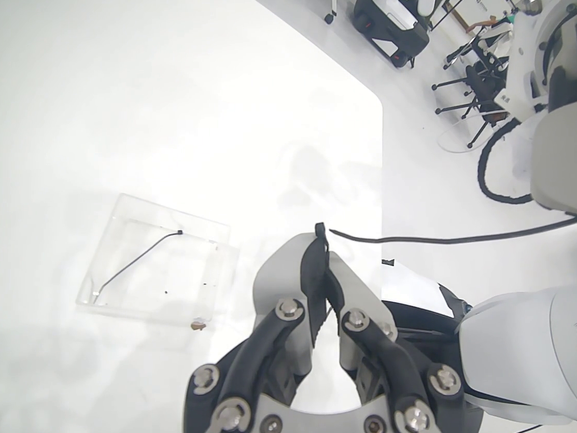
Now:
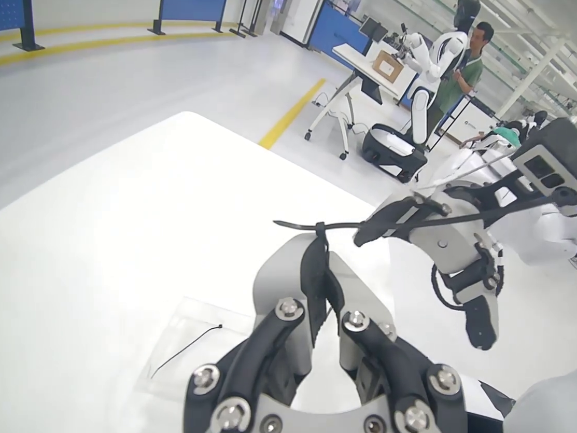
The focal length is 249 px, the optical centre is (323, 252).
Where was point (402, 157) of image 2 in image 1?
[400, 32]
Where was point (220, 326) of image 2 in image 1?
[180, 232]
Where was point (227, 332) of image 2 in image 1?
[189, 239]
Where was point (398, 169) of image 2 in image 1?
[394, 48]
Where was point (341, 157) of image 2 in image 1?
[327, 19]
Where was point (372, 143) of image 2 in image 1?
[367, 6]
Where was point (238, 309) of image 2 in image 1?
[200, 213]
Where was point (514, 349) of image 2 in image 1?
[468, 255]
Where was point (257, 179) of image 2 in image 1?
[218, 26]
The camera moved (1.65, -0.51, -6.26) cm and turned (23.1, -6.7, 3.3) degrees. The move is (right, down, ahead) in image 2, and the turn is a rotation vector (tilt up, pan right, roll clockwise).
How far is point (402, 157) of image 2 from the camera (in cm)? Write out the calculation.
Same point in image 1: (400, 32)
Lens distortion: too large to triangulate
Depth by eye ≈ 235.2 cm
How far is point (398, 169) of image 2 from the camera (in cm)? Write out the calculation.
Same point in image 1: (394, 48)
Lens distortion: too large to triangulate
Depth by eye ≈ 254.0 cm
